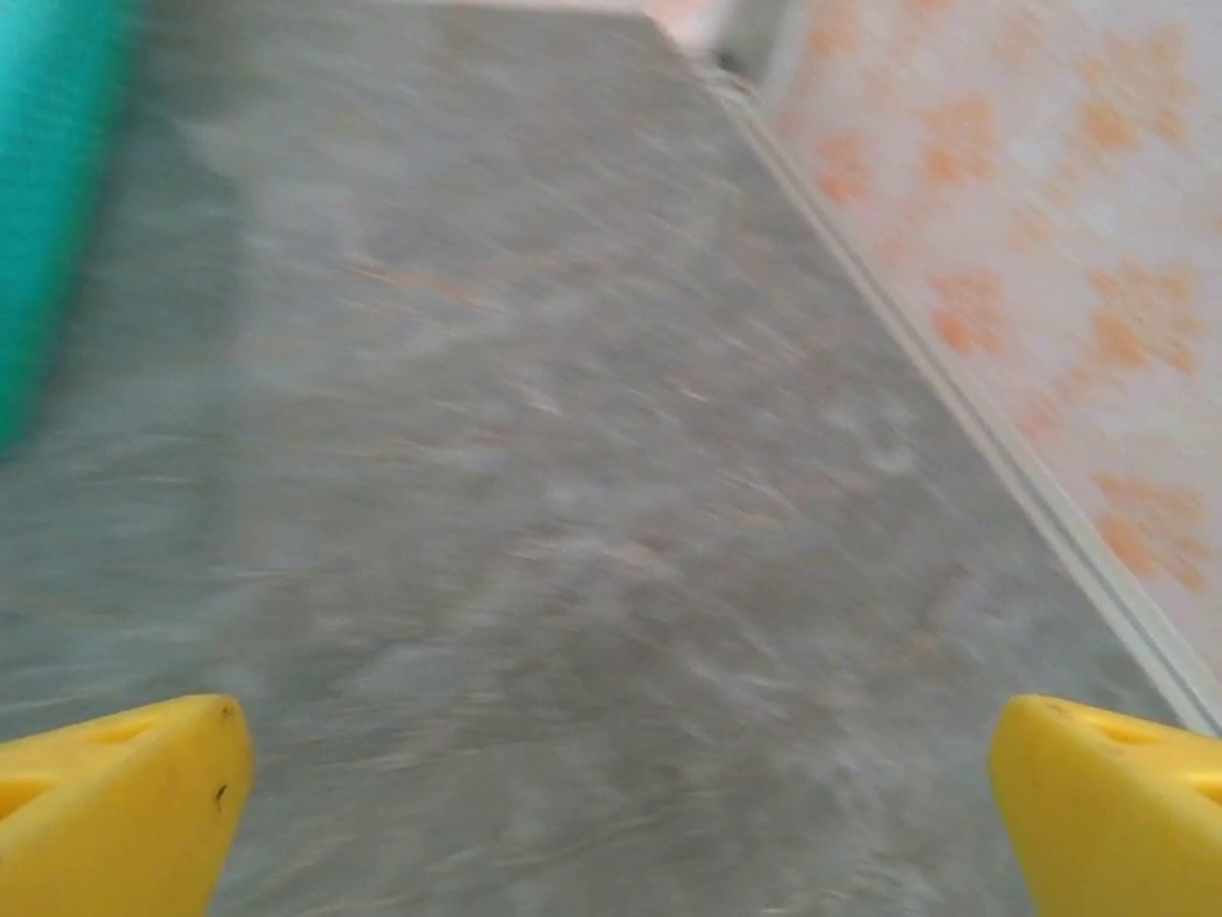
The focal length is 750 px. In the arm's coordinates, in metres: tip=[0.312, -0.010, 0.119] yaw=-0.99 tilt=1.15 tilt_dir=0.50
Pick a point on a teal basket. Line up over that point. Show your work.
Teal basket: at (65, 48)
Going straight down, the gripper lands at: (547, 886)
Error right in the image ≈ -0.192 m
Error up in the image ≈ 0.249 m
Image right, in the arm's axes = (cos(yaw), sin(yaw)) = (cos(-0.99), sin(-0.99)) = (0.549, -0.836)
Image up, in the arm's axes = (-sin(yaw), cos(yaw)) = (0.836, 0.549)
Move = error right × image right + error up × image up = -0.192 × (0.549, -0.836) + 0.249 × (0.836, 0.549) = (0.103, 0.297) m
Goal = tip + move = (0.312, -0.010) + (0.103, 0.297) = (0.415, 0.287) m
Length of the move = √(0.103² + 0.297²) = 0.314 m
Lined up already (within 0.02 m)? 0.314 ≥ 0.02, so no
